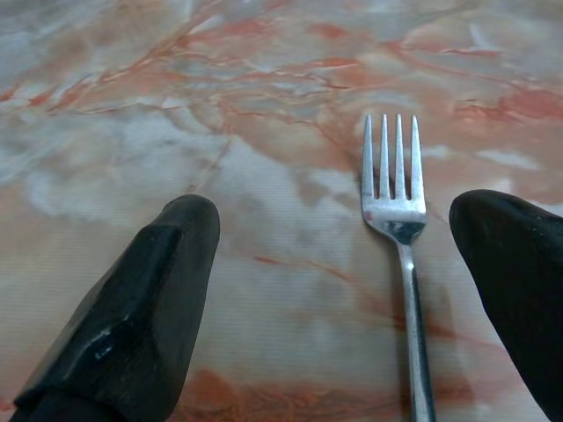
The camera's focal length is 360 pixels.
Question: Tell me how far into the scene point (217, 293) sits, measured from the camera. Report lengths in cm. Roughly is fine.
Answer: ~11cm

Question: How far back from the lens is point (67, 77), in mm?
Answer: ~202mm

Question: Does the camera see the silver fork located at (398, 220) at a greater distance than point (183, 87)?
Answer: Nope

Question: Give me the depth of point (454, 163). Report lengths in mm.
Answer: ~138mm

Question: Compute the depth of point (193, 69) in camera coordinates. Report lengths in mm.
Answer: ~198mm

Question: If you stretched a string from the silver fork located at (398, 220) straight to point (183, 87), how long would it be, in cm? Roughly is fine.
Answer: ~13cm

